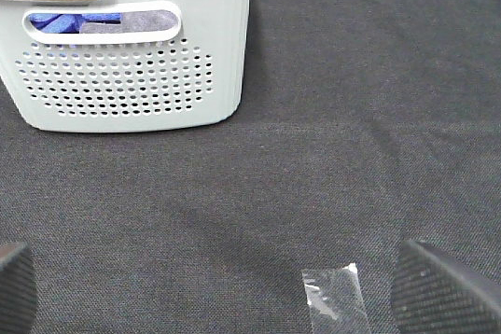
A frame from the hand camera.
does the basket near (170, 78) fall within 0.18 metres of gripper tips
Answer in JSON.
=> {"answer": false}
